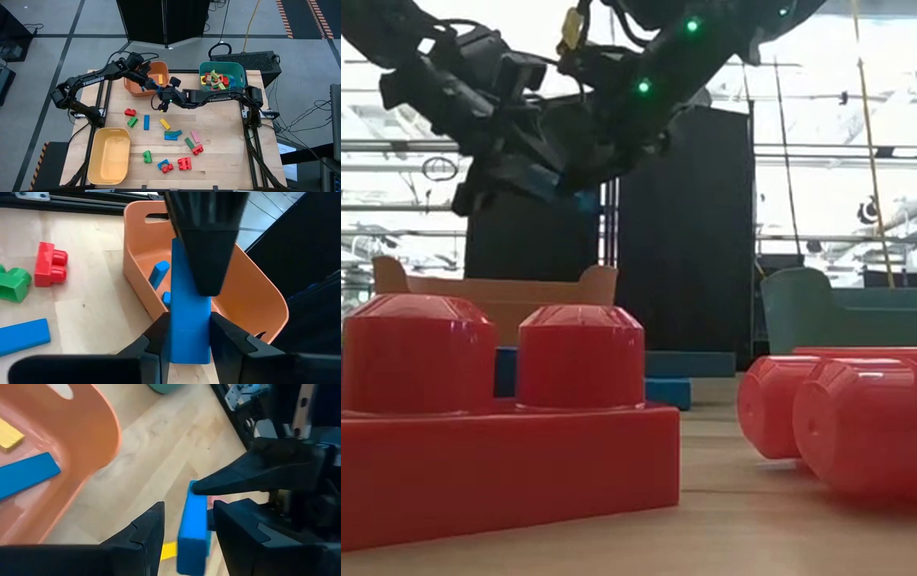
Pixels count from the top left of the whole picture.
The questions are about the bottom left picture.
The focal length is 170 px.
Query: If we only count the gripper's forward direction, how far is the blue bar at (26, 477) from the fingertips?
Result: Around 8 cm to go.
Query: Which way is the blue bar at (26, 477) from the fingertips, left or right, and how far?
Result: Roughly 17 cm to the left for the blue bar at (26, 477).
